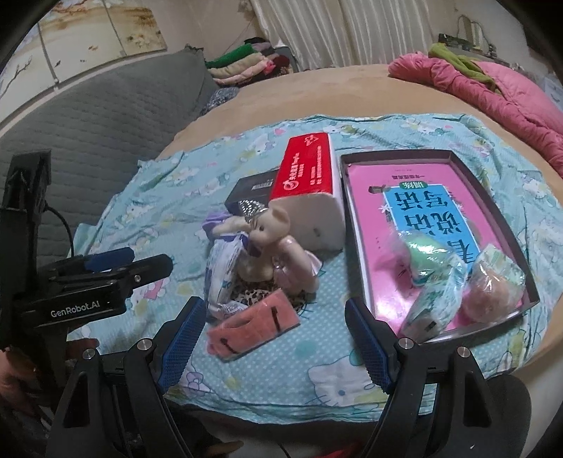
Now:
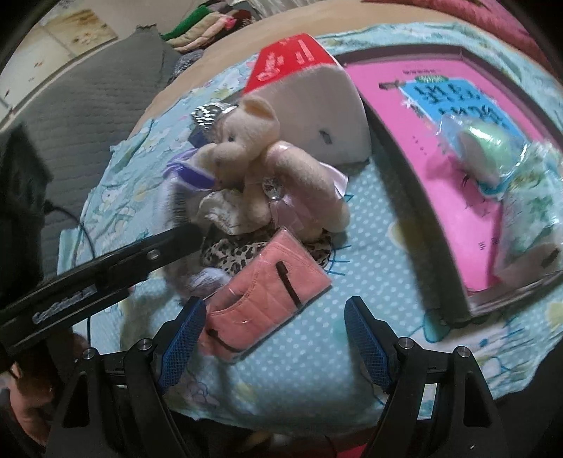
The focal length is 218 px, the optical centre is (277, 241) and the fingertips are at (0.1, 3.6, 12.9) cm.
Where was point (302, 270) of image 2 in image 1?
[285, 313]
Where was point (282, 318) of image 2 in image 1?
[268, 337]
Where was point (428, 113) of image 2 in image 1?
[395, 219]
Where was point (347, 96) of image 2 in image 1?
[335, 212]
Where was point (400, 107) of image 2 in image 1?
[377, 211]
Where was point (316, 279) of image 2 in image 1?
[292, 319]
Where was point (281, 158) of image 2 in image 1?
[287, 247]
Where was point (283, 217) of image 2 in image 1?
[280, 278]
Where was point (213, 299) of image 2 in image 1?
[229, 321]
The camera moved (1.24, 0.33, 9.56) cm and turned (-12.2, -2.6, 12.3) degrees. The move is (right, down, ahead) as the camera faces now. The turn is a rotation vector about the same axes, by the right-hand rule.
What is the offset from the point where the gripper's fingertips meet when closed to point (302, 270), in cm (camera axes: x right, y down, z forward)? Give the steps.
Same point in image 1: (285, 313)
Lens distortion: too large to triangulate
Depth by eye ≈ 12.1 cm
Right of the camera = (x - centre x) × depth / focal length = (302 - 277) × 12.1 / 218 = 1.4 cm
Down from the camera = (y - centre y) × depth / focal length = (270 - 241) × 12.1 / 218 = 1.6 cm
From the fingertips = (right, down, depth) - fingertips = (1.4, 1.6, 12.1) - (0.1, 3.6, 12.9) = (1.3, -2.0, -0.8) cm
Would the fingertips close on that exact spot? no
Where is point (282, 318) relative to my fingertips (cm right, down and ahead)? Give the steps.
Same point in image 1: (268, 337)
Lens distortion: too large to triangulate
Depth by eye ≈ 12.3 cm
Right of the camera ≈ 0.3 cm
Down from the camera ≈ 4.5 cm
From the fingertips = (right, down, depth) - fingertips = (0.3, 4.5, 12.3) - (0.1, 3.6, 12.9) = (0.2, 0.9, -0.6) cm
Would the fingertips close on that exact spot? yes
